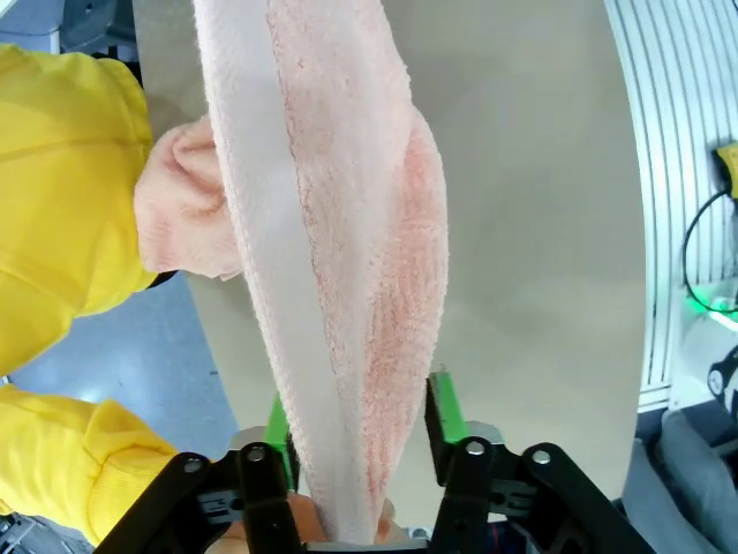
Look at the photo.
**Question:** Is the distance from the camera to the spot at pixel (114,315) greater than the distance to the spot at pixel (588,313)?
**Answer:** Yes.

**Question:** Is the distance from the camera to the spot at pixel (270,379) greater than the distance to the spot at pixel (539,323)?
**Answer:** Yes.

**Question:** Is the distance from the camera to the spot at pixel (149,23) greater than the distance to the spot at pixel (703,195)?
**Answer:** No.

**Question:** Estimate the distance from the camera to the spot at pixel (465,159). Give it in inches.
**Answer:** About 17 in.

**Question:** Checking: how far is the spot at pixel (149,23) from the spot at pixel (703,195), in inches?
**Answer:** About 35 in.

